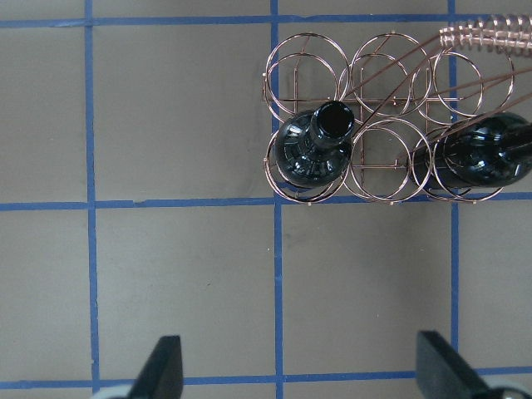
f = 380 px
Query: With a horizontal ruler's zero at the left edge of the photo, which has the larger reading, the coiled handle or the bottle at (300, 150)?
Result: the coiled handle
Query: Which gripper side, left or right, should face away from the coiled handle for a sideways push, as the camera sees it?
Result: left
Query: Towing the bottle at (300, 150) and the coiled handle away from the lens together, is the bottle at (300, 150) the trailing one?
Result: no
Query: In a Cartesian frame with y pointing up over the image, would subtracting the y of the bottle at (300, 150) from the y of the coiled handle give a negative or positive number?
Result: positive
